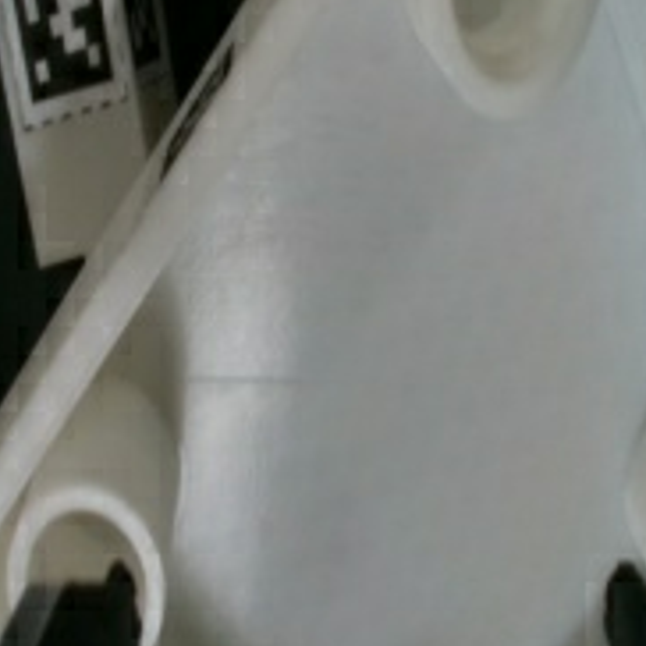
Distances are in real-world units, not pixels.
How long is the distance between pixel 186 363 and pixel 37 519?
42 mm

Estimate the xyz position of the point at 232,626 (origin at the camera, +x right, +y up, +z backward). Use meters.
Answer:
(-0.028, -0.053, -0.175)

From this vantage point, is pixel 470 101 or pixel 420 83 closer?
pixel 470 101

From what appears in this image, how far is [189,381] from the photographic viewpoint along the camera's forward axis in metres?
0.15

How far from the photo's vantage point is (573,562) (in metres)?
0.18

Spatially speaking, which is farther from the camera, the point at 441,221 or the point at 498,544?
the point at 498,544

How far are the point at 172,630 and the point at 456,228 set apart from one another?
0.11 metres

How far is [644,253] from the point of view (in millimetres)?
150

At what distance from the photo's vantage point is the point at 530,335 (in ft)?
0.52

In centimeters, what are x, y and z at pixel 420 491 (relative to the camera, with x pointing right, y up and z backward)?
(3.0, -2.9, -17.0)

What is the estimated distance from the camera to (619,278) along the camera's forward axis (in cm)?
15.3

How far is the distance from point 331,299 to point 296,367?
15 mm

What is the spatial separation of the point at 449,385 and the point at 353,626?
55 mm

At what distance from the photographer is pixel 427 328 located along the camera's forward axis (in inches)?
6.17

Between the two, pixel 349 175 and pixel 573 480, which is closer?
pixel 349 175

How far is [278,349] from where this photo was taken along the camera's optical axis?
0.507 ft

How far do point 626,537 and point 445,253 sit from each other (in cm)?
8.1

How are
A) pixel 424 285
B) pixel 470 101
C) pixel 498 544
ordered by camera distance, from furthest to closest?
pixel 498 544, pixel 424 285, pixel 470 101

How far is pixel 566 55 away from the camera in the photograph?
11.3 cm

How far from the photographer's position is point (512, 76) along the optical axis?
0.361ft

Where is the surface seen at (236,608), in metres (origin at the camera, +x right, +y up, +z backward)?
(-0.027, -0.049, -0.173)

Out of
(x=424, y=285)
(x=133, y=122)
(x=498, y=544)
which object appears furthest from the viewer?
(x=498, y=544)

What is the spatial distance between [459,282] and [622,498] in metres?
0.07
